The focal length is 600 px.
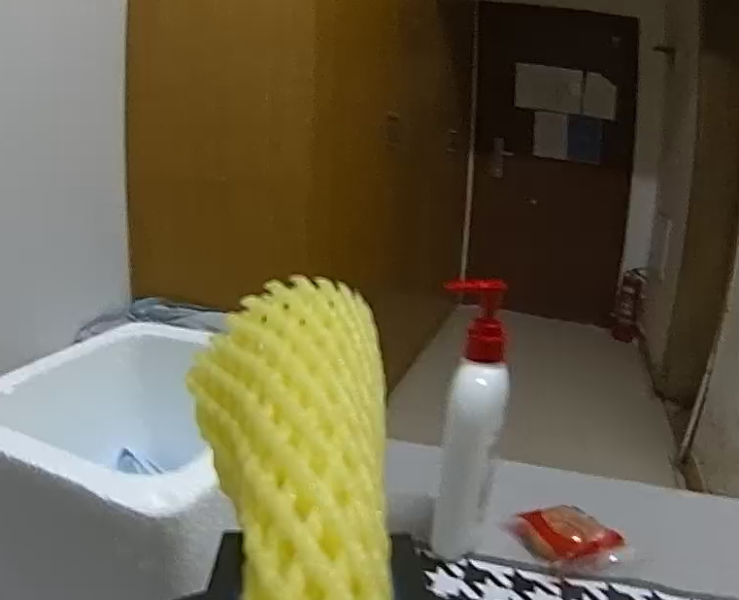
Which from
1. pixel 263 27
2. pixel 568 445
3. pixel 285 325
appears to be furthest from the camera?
pixel 568 445

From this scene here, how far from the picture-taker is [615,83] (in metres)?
3.392

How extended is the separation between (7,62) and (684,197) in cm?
279.6

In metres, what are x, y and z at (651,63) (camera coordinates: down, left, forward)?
(-1.554, -1.788, 3.278)

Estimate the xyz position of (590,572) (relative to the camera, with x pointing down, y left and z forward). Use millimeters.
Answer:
(196, -171, 390)

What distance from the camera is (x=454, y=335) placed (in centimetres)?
338.9

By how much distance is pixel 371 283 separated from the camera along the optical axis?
206.5 centimetres

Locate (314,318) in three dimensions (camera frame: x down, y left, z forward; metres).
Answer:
(0.005, 0.013, 0.145)

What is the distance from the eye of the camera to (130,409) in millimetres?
370

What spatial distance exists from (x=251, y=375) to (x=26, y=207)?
1.419 metres

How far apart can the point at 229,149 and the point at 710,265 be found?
2.171 metres

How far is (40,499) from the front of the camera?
20.6cm

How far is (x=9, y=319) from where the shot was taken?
4.127 ft

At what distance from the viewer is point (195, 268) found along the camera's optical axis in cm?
162.8

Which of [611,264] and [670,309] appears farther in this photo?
[611,264]

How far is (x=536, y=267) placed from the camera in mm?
3829

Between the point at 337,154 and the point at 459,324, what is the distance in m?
2.128

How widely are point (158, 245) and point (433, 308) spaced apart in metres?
1.827

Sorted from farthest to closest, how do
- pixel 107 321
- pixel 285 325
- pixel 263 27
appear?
pixel 107 321 → pixel 263 27 → pixel 285 325

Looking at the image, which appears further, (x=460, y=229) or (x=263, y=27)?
(x=460, y=229)

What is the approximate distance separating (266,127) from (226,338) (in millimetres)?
1405

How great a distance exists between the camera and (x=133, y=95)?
155.4cm

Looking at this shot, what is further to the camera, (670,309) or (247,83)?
(670,309)
